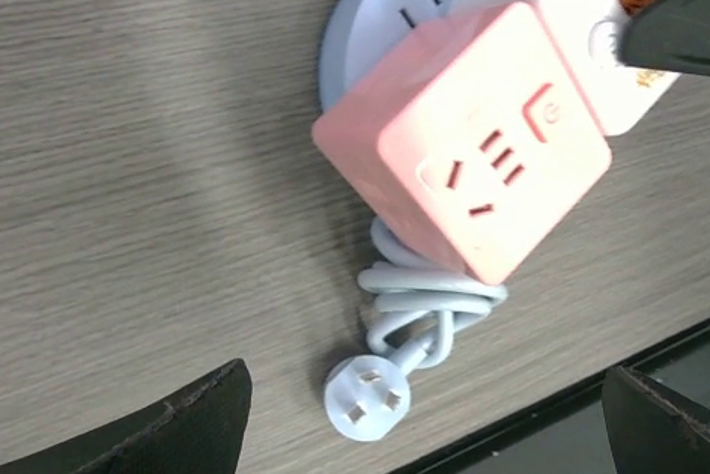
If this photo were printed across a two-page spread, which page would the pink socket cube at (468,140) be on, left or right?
Right.
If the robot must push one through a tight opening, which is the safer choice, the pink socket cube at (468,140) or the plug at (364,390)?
The plug.
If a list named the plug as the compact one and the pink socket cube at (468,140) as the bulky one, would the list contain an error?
No.
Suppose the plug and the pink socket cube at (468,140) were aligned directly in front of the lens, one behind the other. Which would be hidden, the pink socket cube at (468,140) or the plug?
The plug.
